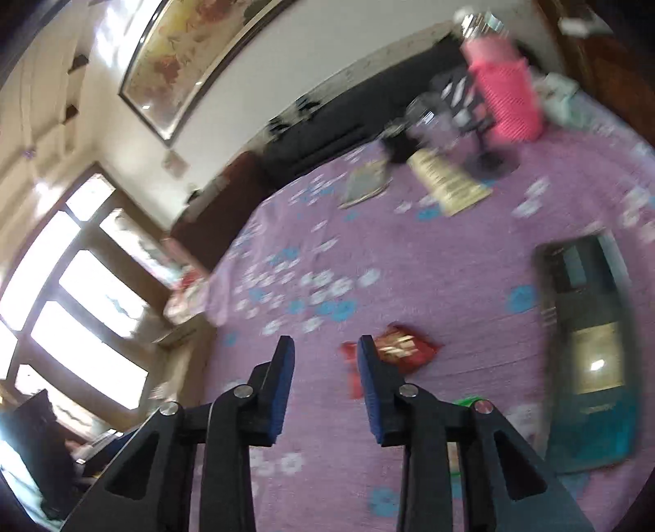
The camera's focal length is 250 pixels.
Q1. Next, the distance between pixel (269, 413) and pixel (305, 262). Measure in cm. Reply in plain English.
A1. A straight line from pixel (269, 413) to pixel (305, 262) would be 28.8cm long.

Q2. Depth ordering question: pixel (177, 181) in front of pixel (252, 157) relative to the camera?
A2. no

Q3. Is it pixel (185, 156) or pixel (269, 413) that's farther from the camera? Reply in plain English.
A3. Between pixel (269, 413) and pixel (185, 156), the one that lies farther from the camera is pixel (185, 156).

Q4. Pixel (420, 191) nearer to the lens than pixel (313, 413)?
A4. no

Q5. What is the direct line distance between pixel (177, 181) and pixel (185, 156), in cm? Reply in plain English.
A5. The 3D distance between pixel (177, 181) and pixel (185, 156) comes to 40.5cm.

